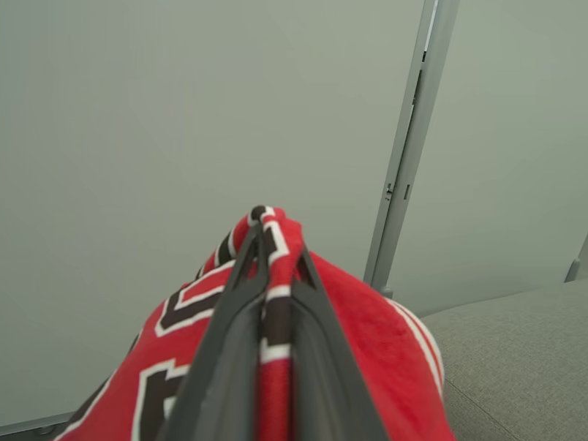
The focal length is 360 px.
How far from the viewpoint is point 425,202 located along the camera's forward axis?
2.783ft

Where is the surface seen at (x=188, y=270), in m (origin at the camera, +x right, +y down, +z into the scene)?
(-0.182, 0.086, 0.605)

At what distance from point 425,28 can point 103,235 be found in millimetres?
680

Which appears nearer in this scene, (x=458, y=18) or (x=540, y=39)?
(x=458, y=18)

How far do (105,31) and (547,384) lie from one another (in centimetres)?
70.4

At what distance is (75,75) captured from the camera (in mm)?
424

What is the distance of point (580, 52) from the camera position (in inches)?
36.72

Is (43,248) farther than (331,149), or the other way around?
(331,149)

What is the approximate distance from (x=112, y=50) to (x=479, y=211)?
35.74 inches

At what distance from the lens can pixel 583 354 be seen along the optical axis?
512mm

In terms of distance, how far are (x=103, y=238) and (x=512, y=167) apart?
3.198 ft

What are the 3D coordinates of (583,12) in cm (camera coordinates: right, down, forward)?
(70.8, -51.0, 88.7)

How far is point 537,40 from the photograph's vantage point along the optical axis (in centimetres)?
83.8

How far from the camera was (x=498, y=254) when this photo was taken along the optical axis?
42.58 inches

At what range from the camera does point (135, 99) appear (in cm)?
47.0

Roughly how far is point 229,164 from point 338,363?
0.54 meters

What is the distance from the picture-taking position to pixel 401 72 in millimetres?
690

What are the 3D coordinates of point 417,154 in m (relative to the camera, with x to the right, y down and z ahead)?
(0.263, -0.142, 0.785)

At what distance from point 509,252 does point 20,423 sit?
49.51 inches

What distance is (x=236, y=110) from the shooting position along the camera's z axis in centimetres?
55.1

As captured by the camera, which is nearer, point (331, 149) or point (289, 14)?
point (289, 14)

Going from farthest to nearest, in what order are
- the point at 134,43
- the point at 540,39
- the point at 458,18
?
the point at 540,39 → the point at 458,18 → the point at 134,43

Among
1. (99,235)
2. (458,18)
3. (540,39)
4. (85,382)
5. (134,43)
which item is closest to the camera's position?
(134,43)
